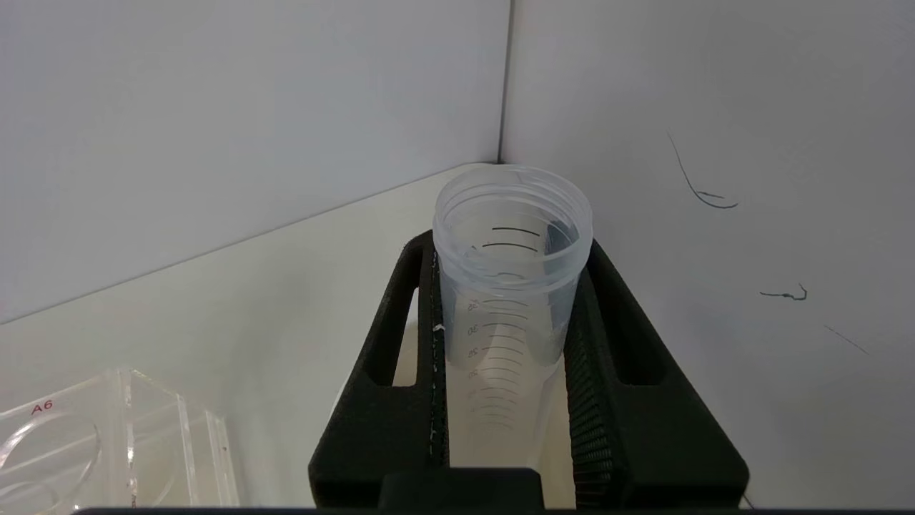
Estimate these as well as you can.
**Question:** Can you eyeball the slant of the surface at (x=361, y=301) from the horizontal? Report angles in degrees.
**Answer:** 0 deg

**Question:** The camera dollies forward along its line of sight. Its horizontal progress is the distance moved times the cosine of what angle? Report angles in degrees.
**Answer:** 57 deg

